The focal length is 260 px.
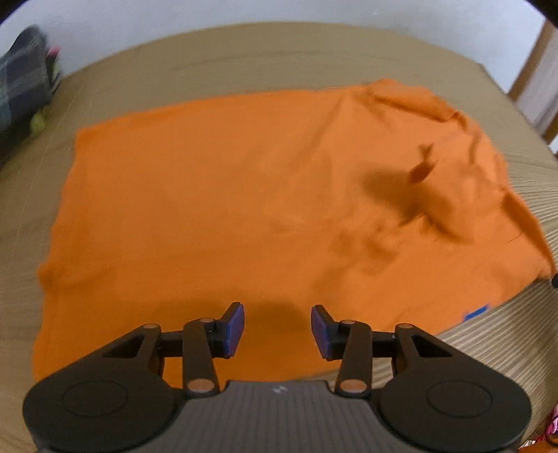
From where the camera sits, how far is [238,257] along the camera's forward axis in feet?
0.624

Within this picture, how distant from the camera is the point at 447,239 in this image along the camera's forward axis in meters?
0.200

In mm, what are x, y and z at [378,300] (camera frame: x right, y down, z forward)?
(77, 42, 177)

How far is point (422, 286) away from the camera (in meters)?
0.182

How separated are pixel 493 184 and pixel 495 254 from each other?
103 mm

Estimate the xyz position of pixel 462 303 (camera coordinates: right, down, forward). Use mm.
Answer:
(162, 52, 177)

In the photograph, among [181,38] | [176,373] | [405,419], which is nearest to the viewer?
[405,419]

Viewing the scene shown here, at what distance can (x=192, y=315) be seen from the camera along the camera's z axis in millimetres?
172

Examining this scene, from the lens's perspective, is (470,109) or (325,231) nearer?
(325,231)

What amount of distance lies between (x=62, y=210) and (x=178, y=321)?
0.600 ft

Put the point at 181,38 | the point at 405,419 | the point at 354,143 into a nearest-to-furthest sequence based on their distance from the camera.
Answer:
1. the point at 405,419
2. the point at 354,143
3. the point at 181,38

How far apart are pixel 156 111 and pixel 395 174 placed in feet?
0.909

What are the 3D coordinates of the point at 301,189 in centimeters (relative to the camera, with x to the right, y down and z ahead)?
(2.4, -4.5, 21.7)

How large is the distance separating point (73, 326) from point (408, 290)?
272mm

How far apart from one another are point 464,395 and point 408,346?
3.2cm

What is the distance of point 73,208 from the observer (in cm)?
20.9

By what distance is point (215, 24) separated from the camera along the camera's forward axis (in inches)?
15.72

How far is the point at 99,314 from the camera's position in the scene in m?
0.168

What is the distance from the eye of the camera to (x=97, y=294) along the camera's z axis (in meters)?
0.175

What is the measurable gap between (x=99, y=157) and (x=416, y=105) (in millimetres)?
398

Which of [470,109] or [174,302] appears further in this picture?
[470,109]

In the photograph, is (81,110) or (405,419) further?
(81,110)

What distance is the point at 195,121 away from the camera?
0.255 meters
